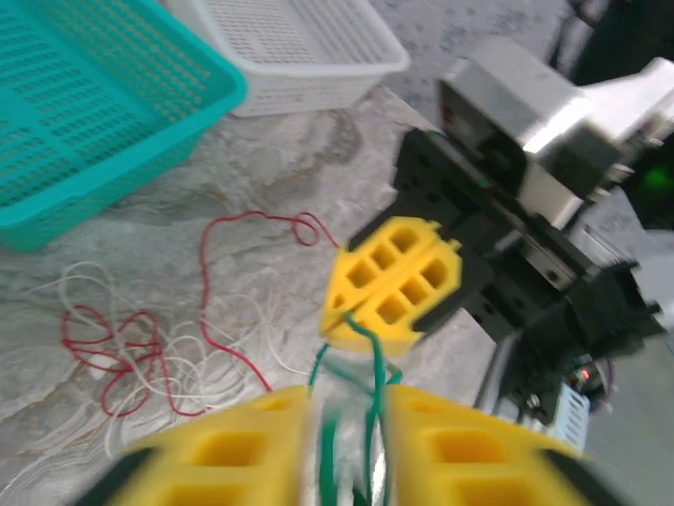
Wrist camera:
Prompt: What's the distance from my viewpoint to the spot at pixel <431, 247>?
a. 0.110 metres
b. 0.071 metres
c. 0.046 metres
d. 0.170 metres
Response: d.

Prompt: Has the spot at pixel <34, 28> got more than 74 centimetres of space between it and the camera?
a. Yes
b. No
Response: b.

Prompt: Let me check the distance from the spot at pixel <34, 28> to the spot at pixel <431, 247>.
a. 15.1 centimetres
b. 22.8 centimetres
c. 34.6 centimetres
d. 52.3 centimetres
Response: d.

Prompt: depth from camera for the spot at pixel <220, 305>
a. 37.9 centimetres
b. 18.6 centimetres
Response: a.

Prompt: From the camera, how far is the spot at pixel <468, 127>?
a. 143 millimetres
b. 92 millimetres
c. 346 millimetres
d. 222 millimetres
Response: a.

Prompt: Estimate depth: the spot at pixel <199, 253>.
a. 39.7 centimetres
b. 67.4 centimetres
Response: a.

